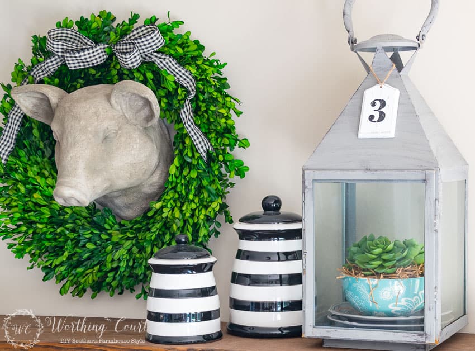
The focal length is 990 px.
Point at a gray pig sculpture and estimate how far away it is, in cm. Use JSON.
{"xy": [104, 143], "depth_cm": 197.7}
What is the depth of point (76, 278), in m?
2.131
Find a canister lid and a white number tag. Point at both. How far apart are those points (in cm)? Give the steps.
Canister lid: at (271, 214), depth ≈ 192.7 cm
White number tag: at (379, 112), depth ≈ 175.9 cm
Difference in the image plane ≈ 26.4 cm
Depth difference = 192.7 - 175.9 = 16.8 cm
Total distance = √(difference in the image plane² + depth difference²) = √(26.4² + 16.8²) = 31.3 cm
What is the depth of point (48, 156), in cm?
216.8
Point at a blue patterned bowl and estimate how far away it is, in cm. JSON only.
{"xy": [385, 295], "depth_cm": 174.1}
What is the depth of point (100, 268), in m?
2.118
